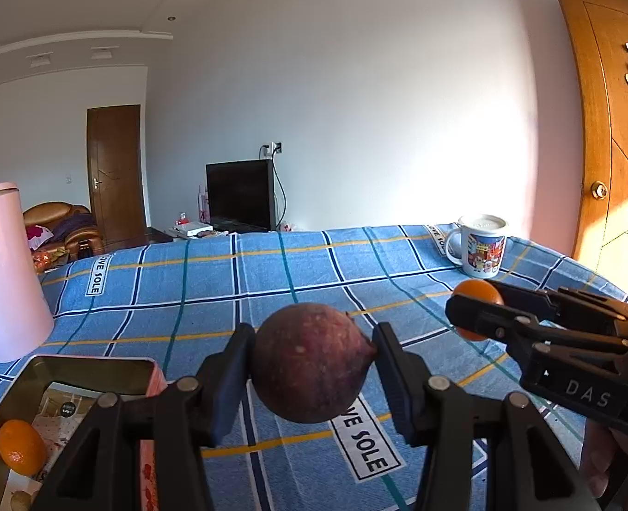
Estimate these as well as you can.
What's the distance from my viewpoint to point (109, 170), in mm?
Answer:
3215 mm.
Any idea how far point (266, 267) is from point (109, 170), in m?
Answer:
Straight line: 4.245 m.
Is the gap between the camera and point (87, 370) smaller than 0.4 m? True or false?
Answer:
true
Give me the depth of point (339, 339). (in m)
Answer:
I'd say 0.098 m.
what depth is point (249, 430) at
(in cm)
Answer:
It's roughly 17.6 cm from the lens.
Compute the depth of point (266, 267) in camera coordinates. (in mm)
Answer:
Its depth is about 420 mm.
